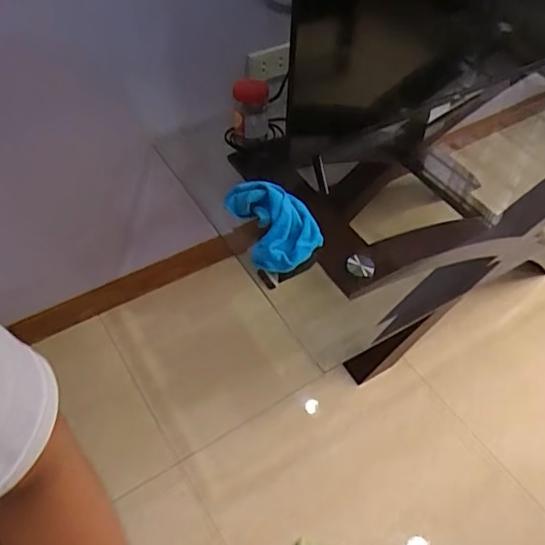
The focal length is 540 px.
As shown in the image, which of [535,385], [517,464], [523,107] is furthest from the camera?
[523,107]

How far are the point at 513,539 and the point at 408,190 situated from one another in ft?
3.06

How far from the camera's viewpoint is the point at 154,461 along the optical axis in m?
1.16

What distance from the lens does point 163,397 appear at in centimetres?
124.3

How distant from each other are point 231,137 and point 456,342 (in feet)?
2.56

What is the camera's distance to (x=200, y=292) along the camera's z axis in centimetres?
140.0

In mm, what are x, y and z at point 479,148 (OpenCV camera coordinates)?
(812, -487, 2105)

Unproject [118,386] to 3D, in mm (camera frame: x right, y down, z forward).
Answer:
(-359, 265, 1250)

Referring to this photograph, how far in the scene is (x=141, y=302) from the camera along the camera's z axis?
1342 mm

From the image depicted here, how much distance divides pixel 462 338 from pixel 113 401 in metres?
0.89

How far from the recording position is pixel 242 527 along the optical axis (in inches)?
43.28

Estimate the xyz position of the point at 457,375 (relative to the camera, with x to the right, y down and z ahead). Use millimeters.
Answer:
(455, 254, 1325)

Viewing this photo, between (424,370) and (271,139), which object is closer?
(271,139)

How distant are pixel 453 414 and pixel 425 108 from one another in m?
0.70

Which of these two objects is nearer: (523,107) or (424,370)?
(424,370)

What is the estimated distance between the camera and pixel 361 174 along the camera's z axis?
138.9 centimetres

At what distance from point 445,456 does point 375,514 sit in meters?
0.22

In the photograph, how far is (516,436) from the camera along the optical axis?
123.0cm

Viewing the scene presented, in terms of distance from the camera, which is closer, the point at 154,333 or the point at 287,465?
the point at 287,465

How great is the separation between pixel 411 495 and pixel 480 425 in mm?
250

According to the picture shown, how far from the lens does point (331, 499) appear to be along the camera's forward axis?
113.5 cm

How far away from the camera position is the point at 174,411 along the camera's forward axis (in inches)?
48.61

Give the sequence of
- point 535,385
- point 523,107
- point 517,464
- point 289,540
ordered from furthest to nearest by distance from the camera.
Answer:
point 523,107
point 535,385
point 517,464
point 289,540
